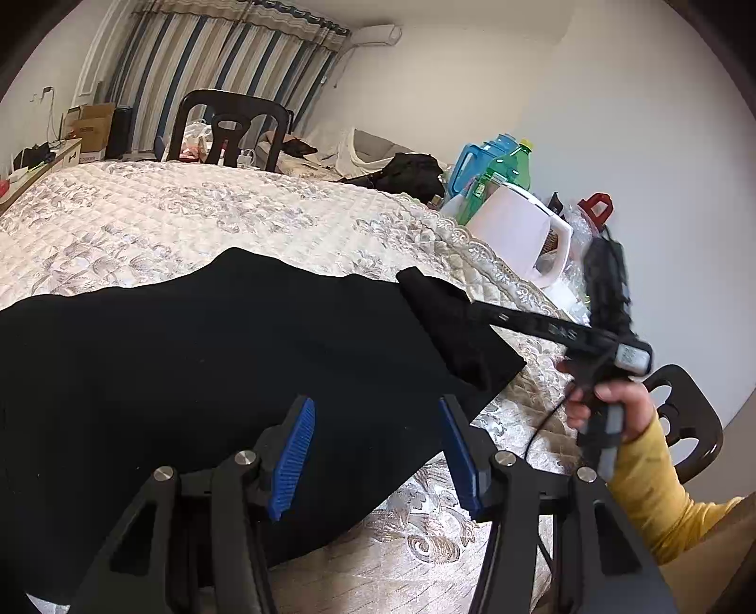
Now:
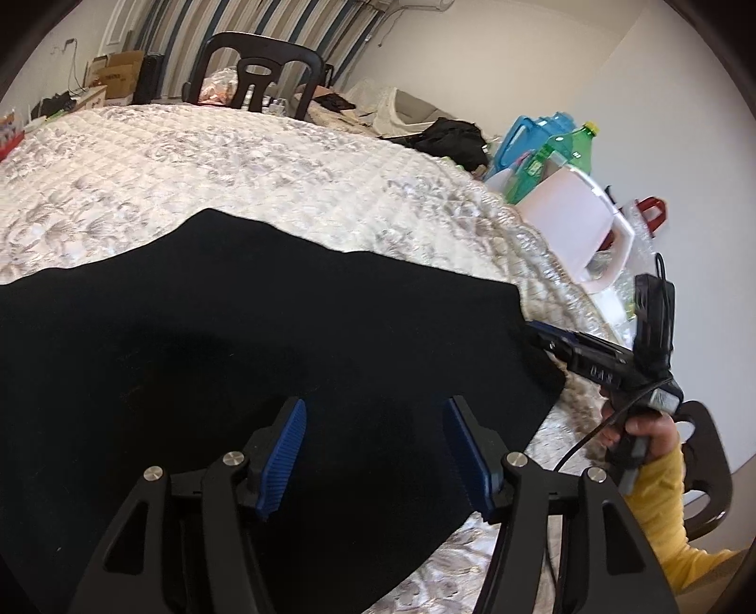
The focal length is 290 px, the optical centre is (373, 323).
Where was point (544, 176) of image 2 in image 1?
[486, 196]
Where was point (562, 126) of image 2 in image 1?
[505, 147]
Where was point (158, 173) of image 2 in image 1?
[176, 222]
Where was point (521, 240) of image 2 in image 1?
[472, 253]
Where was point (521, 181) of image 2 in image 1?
[471, 203]
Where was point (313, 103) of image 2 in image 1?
[280, 152]
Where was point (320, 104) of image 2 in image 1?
[283, 151]
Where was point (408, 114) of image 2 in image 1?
[367, 152]
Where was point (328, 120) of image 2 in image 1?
[292, 167]
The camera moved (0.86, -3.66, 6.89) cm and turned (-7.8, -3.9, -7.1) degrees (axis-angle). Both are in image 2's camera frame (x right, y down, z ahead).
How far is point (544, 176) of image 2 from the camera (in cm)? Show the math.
In image 1: (486, 196)
Lens distortion: too large to triangulate
Depth by eye ~ 32.5 cm
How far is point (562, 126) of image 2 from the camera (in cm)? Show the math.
In image 1: (505, 147)
Lens distortion: too large to triangulate
Depth by eye ~ 46.4 cm
